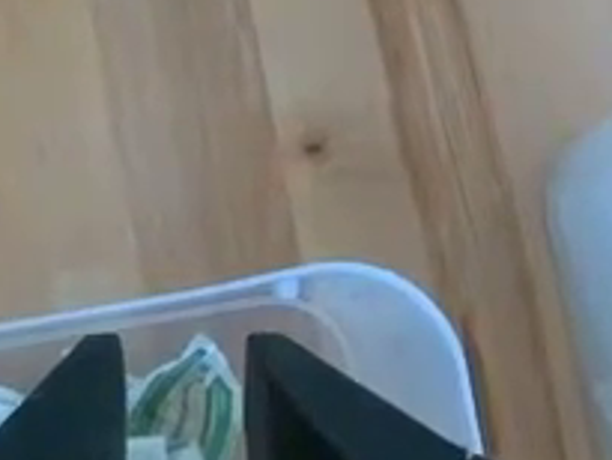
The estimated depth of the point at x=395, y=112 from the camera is 11 inches.
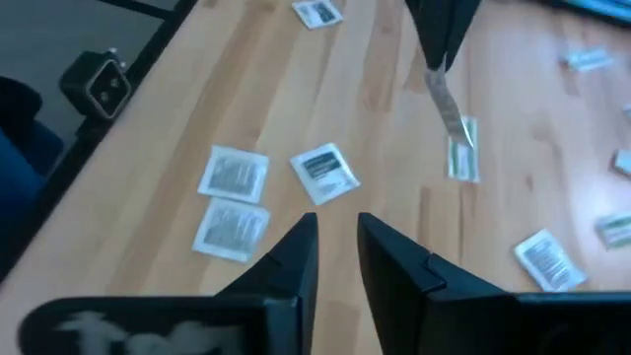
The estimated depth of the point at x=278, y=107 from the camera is 14 inches.
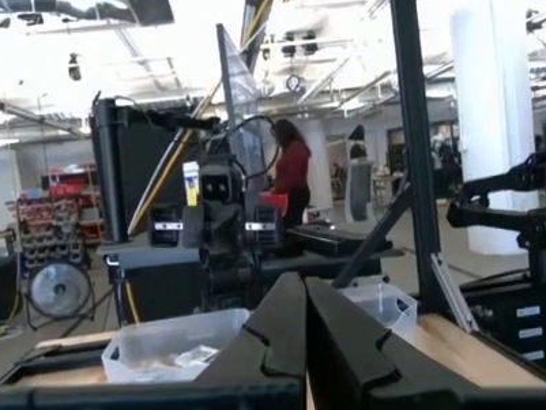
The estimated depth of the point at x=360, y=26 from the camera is 165 inches.
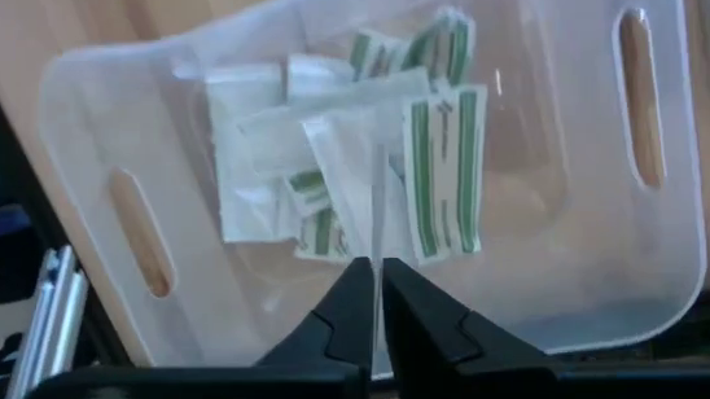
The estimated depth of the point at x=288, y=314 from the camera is 9 inches.
